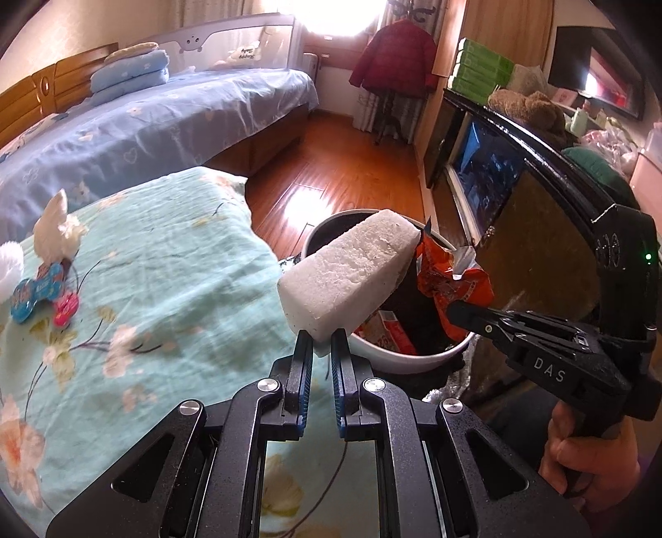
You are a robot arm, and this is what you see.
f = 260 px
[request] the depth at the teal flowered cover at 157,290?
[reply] About 17.2 centimeters.
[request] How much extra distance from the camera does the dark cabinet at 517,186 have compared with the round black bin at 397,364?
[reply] About 20.0 centimeters.
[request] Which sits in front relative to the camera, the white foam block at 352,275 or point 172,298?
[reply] The white foam block at 352,275.
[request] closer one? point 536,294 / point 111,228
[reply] Point 111,228.
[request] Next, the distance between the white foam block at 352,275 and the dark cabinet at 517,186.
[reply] About 51.0 centimeters.
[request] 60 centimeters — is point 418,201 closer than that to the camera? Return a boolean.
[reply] False
